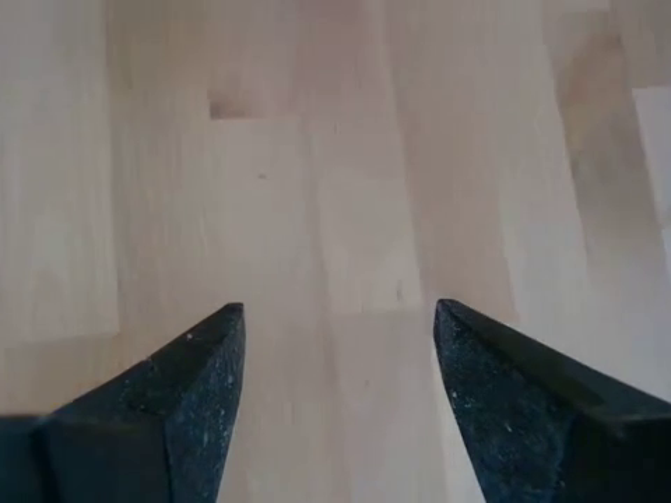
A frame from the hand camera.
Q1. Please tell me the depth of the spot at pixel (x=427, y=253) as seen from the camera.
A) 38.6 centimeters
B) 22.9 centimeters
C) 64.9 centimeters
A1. B

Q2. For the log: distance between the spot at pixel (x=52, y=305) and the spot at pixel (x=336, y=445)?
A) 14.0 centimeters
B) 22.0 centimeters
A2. A

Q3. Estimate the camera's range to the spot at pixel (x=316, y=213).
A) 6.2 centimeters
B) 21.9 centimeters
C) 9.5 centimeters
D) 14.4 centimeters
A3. B

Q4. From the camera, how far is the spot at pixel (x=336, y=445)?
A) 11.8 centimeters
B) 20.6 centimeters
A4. B

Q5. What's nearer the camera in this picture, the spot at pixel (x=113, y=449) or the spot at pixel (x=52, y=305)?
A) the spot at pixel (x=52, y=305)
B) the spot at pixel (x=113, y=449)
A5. B

